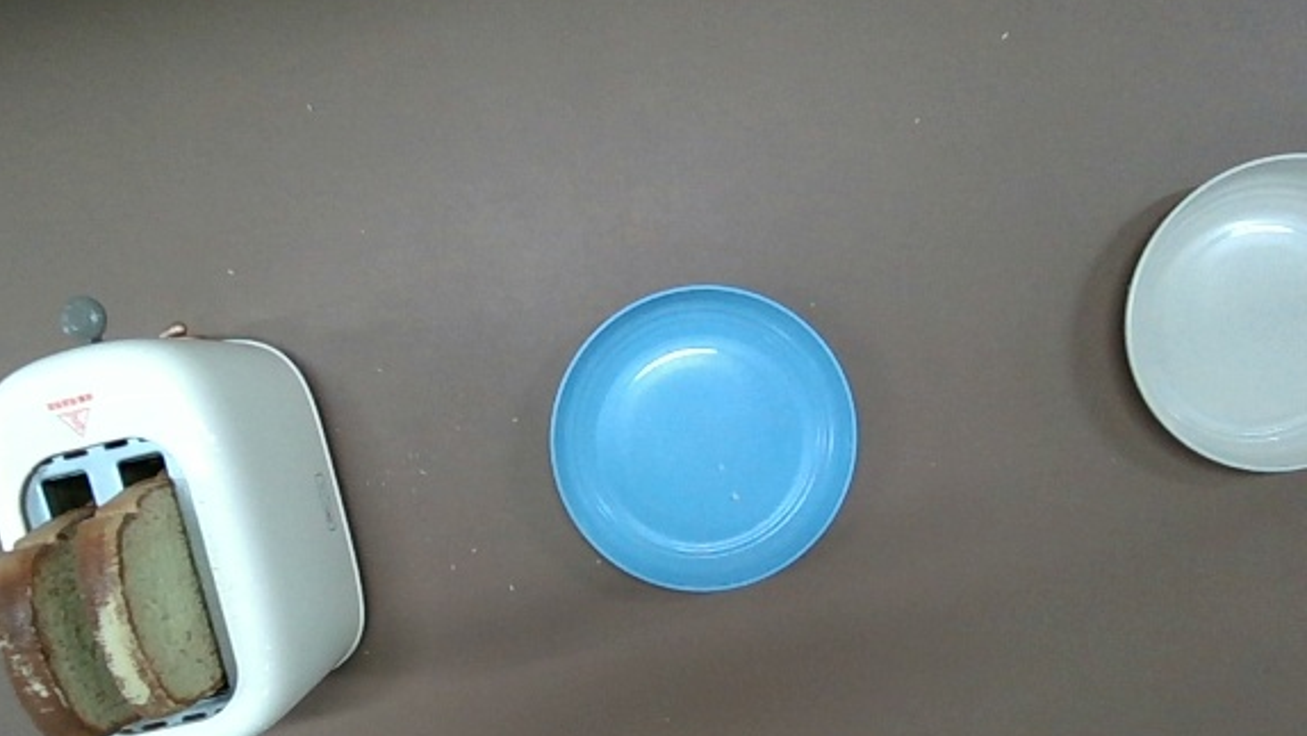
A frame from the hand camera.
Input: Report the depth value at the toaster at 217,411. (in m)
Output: 0.456 metres.
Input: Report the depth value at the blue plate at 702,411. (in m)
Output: 0.588 metres.
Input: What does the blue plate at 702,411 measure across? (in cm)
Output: 19.7 centimetres.
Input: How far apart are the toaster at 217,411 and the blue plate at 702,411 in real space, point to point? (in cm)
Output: 29.9 centimetres.
